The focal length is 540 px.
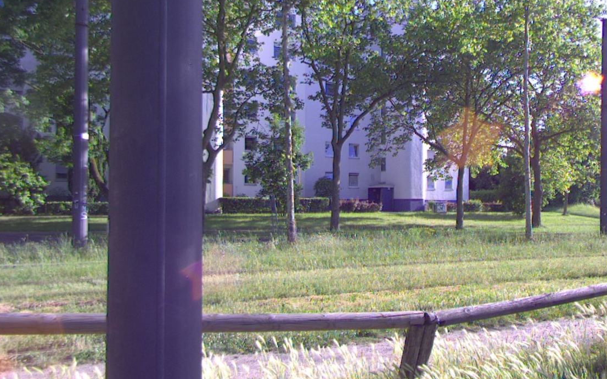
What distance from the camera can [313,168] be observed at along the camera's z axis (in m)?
50.8

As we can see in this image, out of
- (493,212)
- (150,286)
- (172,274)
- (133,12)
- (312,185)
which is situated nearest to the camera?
(133,12)

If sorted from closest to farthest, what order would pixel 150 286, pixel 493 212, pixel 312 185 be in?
1. pixel 150 286
2. pixel 493 212
3. pixel 312 185

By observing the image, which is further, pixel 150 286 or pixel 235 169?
pixel 235 169

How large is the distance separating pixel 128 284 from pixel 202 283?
40.9 inches

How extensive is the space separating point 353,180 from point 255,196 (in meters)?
13.6

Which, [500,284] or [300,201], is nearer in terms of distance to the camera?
[500,284]

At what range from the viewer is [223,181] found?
153 ft

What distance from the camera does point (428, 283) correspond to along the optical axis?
8554mm

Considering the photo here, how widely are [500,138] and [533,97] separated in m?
6.63

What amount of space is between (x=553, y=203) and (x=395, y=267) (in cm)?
5873

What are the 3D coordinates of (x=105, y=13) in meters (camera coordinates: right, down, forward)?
(-0.66, -0.56, 1.91)

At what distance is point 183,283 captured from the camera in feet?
26.6

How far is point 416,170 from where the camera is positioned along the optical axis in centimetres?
5138

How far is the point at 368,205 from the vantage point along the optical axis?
4761 centimetres

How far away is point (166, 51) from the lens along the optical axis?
1.93 metres

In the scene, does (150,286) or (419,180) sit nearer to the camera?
(150,286)

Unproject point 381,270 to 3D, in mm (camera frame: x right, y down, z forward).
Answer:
(1360, 1358, 9248)

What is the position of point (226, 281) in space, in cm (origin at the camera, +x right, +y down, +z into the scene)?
(-112, 133, 833)

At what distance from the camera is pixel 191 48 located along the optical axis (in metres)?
2.08

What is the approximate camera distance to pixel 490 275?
31.0 ft

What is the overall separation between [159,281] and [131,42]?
265 inches

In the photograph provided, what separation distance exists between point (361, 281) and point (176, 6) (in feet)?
23.7
